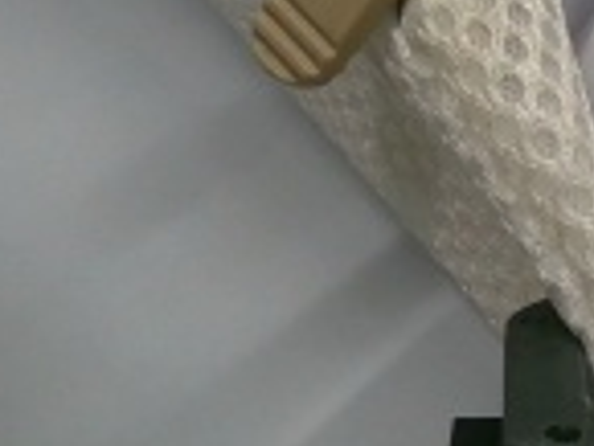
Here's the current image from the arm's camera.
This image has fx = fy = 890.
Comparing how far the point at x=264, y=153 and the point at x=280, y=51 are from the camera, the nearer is the point at x=280, y=51.
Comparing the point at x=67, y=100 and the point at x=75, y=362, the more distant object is the point at x=67, y=100.
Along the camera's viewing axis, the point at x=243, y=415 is 11 cm out.
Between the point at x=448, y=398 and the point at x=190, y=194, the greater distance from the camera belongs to the point at x=190, y=194.
